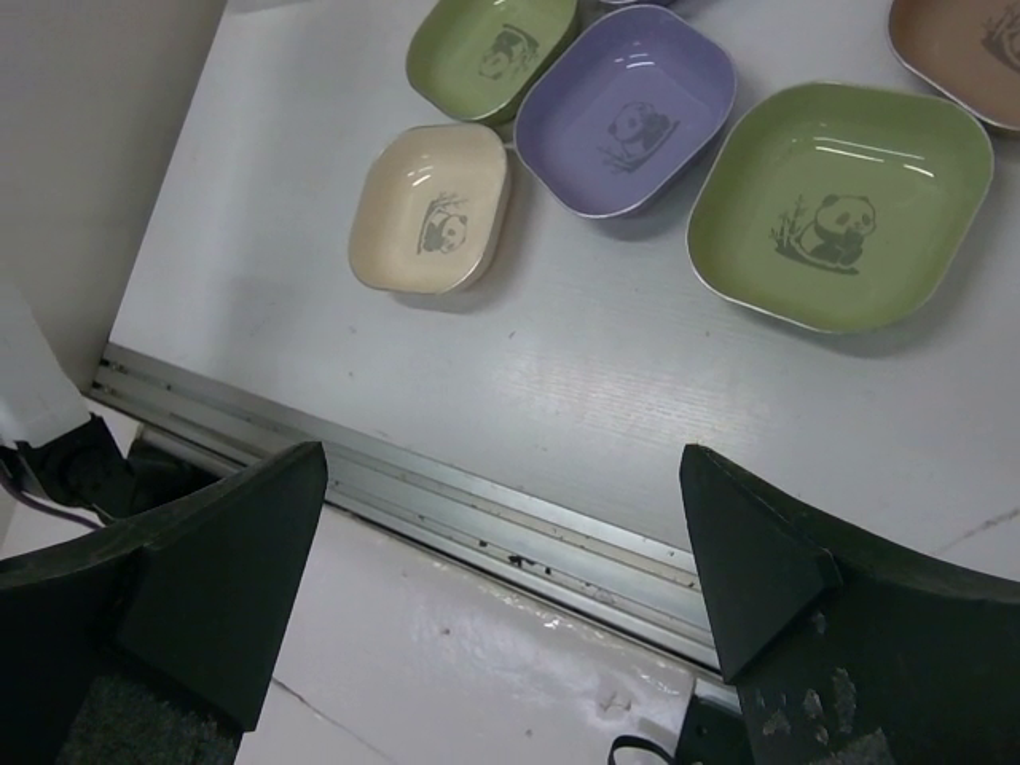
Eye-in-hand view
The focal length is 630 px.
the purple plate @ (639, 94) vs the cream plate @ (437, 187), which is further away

The cream plate is the farther one.

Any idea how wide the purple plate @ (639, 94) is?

It's about 5.6 in across.

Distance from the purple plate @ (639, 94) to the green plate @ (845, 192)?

About 6.6 in apart.

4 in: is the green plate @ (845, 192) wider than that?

yes

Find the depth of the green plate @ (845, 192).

Somewhere near 14.9 in.

